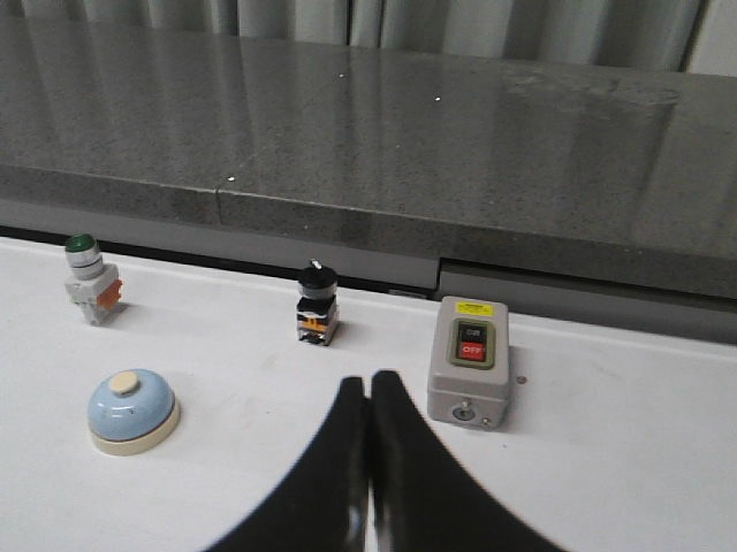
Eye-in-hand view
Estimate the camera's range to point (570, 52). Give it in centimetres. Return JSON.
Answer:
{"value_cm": 104.3}
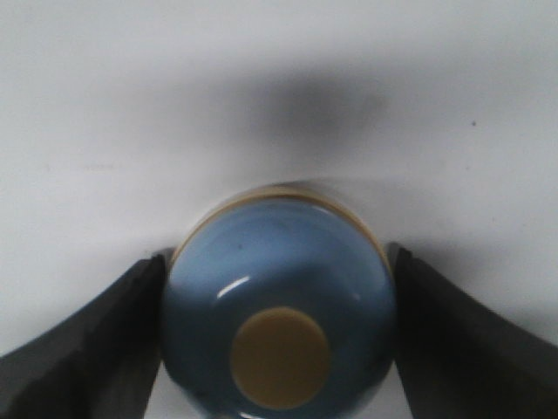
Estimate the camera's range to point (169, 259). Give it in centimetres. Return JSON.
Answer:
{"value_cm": 12.5}
